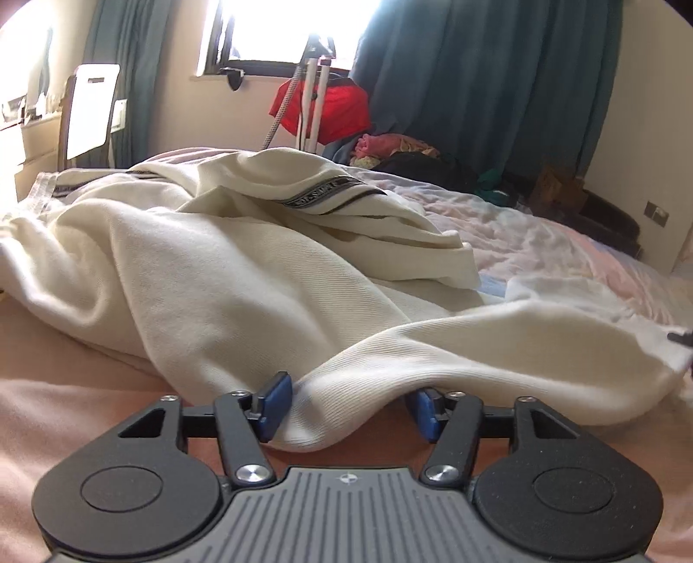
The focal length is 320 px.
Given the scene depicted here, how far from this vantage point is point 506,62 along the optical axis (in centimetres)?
118.8

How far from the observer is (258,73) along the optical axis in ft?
4.29

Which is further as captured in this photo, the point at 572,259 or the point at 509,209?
the point at 509,209

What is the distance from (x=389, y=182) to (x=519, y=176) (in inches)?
57.27

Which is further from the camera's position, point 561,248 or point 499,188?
point 499,188

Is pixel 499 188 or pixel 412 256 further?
pixel 499 188

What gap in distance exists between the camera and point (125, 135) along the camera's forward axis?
1.22 metres

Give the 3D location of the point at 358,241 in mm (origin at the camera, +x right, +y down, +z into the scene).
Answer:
(6, -45, 232)

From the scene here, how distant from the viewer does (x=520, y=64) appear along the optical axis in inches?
47.35

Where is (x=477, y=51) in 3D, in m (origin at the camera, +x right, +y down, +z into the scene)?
(0.640, -1.278, 1.171)

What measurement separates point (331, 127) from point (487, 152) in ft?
2.93

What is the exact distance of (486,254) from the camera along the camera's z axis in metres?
0.42

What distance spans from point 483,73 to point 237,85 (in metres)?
1.25

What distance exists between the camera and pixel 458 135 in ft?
4.77

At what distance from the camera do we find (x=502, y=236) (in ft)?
1.66

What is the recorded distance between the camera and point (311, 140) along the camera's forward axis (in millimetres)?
1157

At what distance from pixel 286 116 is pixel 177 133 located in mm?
717

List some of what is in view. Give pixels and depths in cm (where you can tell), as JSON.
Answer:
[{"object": "cream sweatshirt", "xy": [225, 277]}, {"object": "chair", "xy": [89, 112]}, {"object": "red bag", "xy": [329, 108], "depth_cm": 111.1}]
